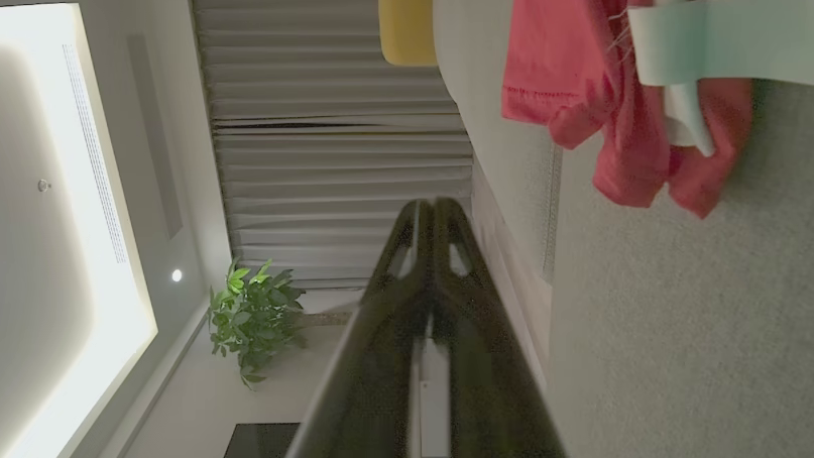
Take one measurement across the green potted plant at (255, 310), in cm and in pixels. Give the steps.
Real size ≈ 78.1 cm
Endpoints: (254, 270), (258, 383)
Size in pixels = √((258 - 254)² + (383 - 270)²) = 113 px
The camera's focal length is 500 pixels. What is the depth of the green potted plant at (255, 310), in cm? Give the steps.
Depth = focal length × real size / size in pixels = 500 × 78.1 / 113 = 345.6 cm
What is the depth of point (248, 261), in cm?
426.0
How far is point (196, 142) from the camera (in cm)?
379.1
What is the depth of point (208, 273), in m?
4.153
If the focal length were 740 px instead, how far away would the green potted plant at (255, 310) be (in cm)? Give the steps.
Depth = focal length × real size / size in pixels = 740 × 78.1 / 113 = 511.5 cm
